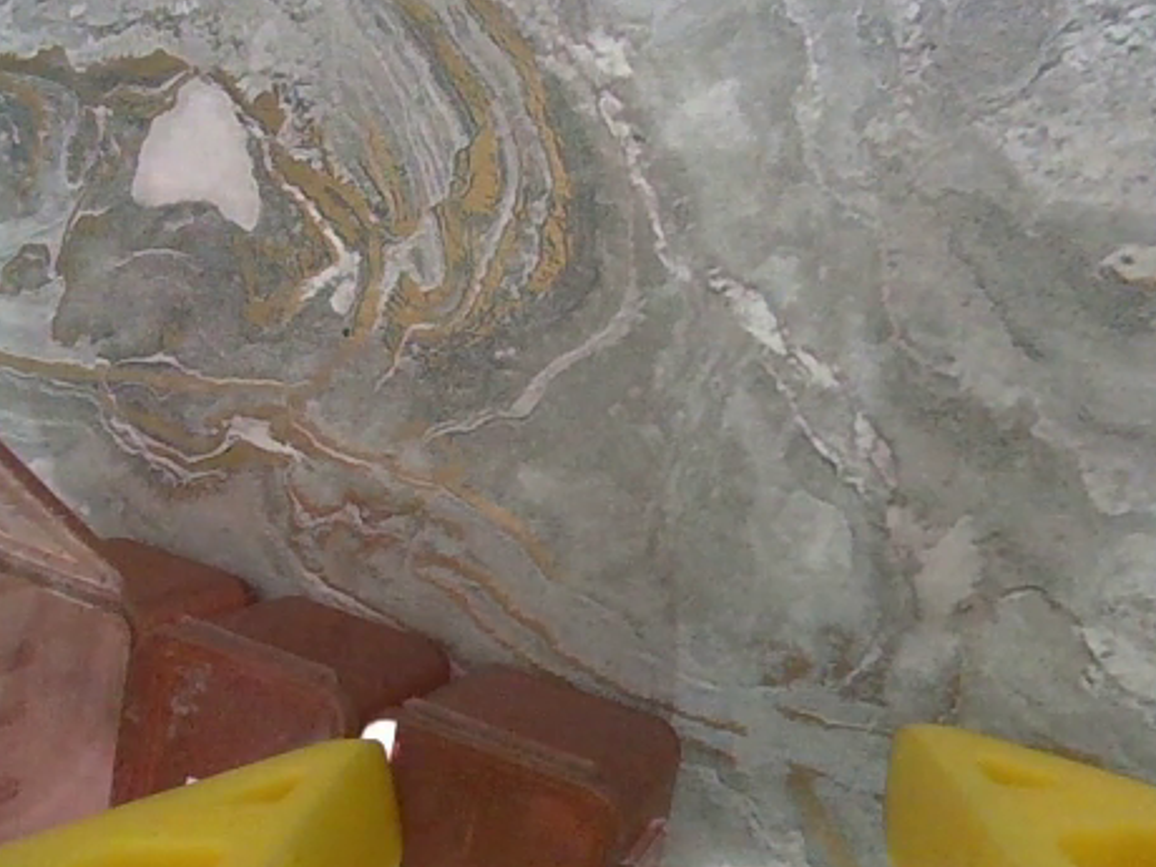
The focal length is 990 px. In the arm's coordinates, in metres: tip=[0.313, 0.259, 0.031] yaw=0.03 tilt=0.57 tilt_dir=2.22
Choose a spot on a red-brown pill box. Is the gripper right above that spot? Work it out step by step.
Red-brown pill box: at (513, 810)
Spot straight below the gripper: (642, 777)
Gap right in the image ≈ -0.012 m
Gap up in the image ≈ -0.003 m
Image right, in the arm's axes = (cos(yaw), sin(yaw)) = (cos(0.03), sin(0.03)) = (1.000, 0.030)
Image up, in the arm's axes = (-sin(yaw), cos(yaw)) = (-0.030, 1.000)
Move = gap right × image right + gap up × image up = -0.012 × (1.000, 0.030) + (-0.003) × (-0.030, 1.000) = (-0.012, -0.003) m
New position = tip + move = (0.313, 0.259) + (-0.012, -0.003) = (0.301, 0.256) m
Distance to move = √((-0.012)² + (-0.003)²) = 0.012 m
Lined up (within 0.02 m)? 0.012 < 0.02, so yes
